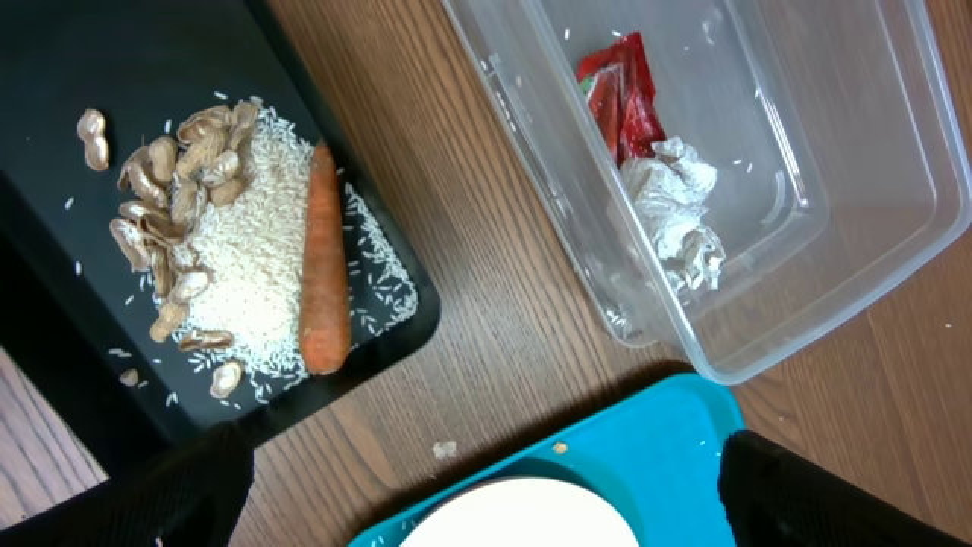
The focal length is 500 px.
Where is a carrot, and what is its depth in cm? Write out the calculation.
Pixel: (318, 260)
Edges: (325, 145), (325, 374)
Size in pixels = 374 - 145 = 229 px
Physical size ≈ 12.8 cm
Distance from the camera = focal length * physical size / size in pixels = 500 * 12.8 / 229 = 27.9 cm
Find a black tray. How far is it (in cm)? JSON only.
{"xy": [61, 76], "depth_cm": 25.2}
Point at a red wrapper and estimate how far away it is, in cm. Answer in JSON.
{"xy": [623, 99], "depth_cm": 28.7}
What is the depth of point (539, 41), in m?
0.205
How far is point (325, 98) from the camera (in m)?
0.281
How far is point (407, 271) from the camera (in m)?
0.302
